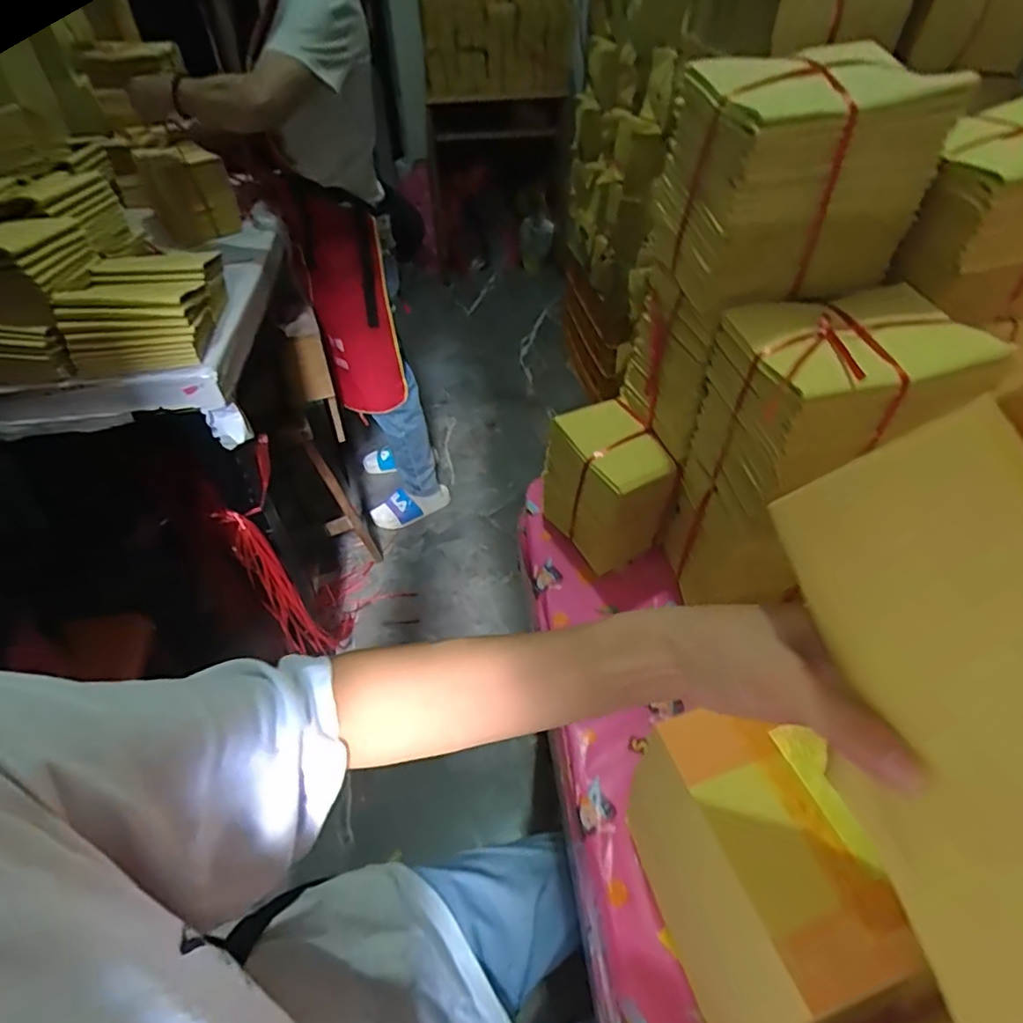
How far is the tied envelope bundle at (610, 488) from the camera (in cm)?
66.4
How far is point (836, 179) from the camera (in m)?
0.409
